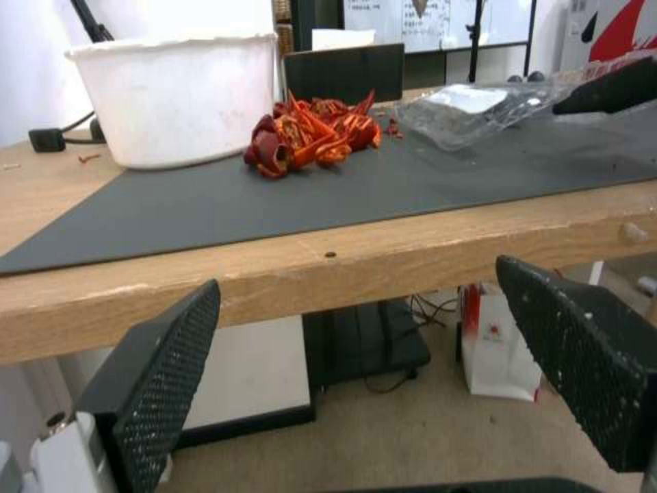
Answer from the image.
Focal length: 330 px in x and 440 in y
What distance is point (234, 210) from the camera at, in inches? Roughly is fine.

Point (234, 210) sits about 9 in away.

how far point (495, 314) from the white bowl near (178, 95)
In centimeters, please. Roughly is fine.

I'd say 98 cm.

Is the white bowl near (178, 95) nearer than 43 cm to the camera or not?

yes

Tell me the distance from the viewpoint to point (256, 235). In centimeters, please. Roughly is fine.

Roughly 19 cm from the viewpoint.

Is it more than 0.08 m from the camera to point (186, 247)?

yes

